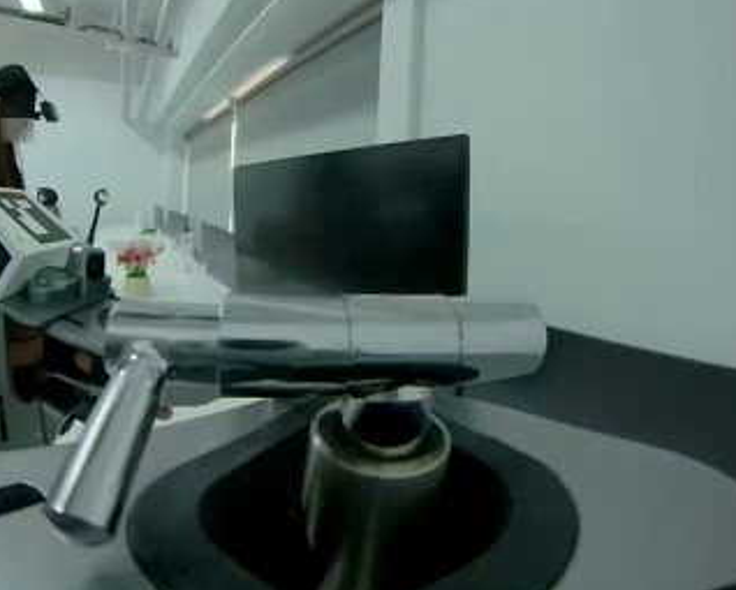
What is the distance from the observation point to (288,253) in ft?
1.866

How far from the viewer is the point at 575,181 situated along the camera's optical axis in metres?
0.402

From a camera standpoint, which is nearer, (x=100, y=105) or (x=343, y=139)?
(x=343, y=139)

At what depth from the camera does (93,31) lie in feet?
9.061

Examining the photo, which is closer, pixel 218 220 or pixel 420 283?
pixel 420 283

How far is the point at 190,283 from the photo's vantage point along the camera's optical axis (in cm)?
142.1

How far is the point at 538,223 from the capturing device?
456 mm

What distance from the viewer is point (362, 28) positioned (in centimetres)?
93.0

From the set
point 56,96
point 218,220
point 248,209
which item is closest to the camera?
point 248,209

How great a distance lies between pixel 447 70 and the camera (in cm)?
51.3

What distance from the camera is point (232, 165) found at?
207.9 centimetres

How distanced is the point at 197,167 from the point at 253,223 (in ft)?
9.367

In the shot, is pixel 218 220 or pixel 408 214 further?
pixel 218 220

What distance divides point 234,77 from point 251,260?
1.521 meters

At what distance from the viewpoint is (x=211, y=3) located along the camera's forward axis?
1.277 metres

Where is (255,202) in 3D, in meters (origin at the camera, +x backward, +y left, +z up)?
(-0.637, 0.218, 0.172)

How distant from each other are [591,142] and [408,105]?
1.097ft

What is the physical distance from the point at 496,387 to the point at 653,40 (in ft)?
1.608

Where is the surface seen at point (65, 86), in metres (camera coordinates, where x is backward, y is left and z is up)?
(-2.803, 3.588, 2.209)

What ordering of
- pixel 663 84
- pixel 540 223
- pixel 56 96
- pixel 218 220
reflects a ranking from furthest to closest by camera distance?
pixel 56 96
pixel 218 220
pixel 540 223
pixel 663 84

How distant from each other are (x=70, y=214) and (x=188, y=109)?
2.051m

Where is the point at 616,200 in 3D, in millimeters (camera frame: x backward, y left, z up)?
(-365, -306, 102)

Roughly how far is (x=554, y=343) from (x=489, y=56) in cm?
43.3
